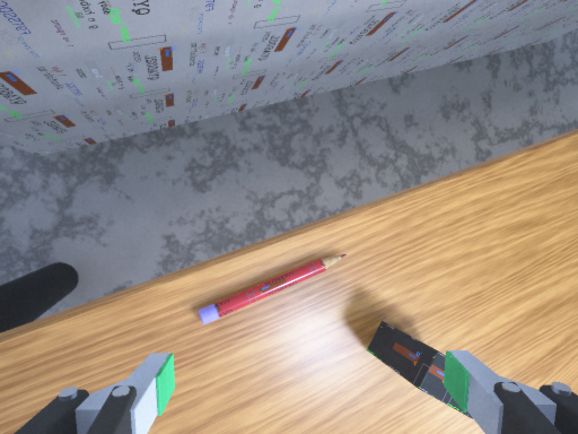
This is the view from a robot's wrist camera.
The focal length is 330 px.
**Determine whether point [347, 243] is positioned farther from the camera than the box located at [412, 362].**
yes

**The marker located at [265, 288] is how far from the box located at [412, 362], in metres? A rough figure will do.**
Around 0.14 m.

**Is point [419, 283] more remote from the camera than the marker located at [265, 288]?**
yes

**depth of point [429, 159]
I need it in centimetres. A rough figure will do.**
The camera is 124 cm from point [429, 159].

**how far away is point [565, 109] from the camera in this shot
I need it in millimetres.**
Depth: 1467 mm.

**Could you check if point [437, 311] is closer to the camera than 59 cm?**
yes

